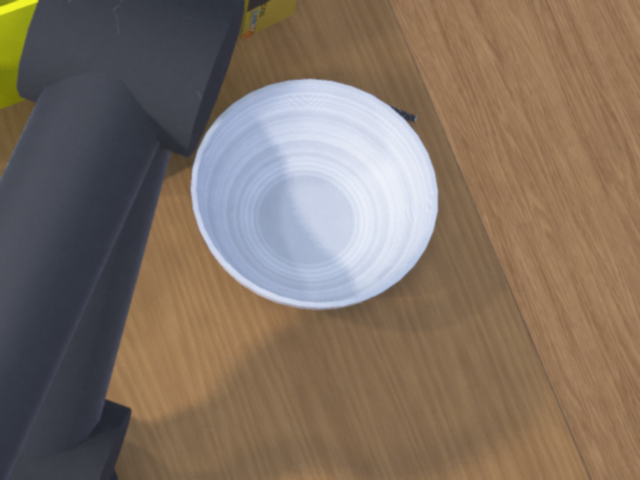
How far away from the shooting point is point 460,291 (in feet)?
4.067

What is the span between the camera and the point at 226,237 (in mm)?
1217

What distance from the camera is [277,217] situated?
1239 millimetres

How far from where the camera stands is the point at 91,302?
3.015 feet

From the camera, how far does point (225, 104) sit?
1.268 meters

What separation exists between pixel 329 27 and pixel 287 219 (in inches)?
5.52

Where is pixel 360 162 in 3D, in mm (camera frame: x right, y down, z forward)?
(25, -48, 1252)

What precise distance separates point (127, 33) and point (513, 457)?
0.483 metres

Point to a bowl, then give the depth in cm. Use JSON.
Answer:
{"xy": [314, 194], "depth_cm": 124.8}

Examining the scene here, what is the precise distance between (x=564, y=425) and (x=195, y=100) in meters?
0.474

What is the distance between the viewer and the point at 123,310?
941 mm

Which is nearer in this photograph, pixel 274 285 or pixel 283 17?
pixel 274 285

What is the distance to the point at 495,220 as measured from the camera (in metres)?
2.205

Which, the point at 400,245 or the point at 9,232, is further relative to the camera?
the point at 400,245

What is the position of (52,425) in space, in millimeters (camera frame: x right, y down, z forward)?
(-130, 90, 975)

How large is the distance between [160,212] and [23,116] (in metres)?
0.106

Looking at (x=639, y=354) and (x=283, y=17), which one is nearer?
(x=283, y=17)

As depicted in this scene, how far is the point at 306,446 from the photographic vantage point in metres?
1.190
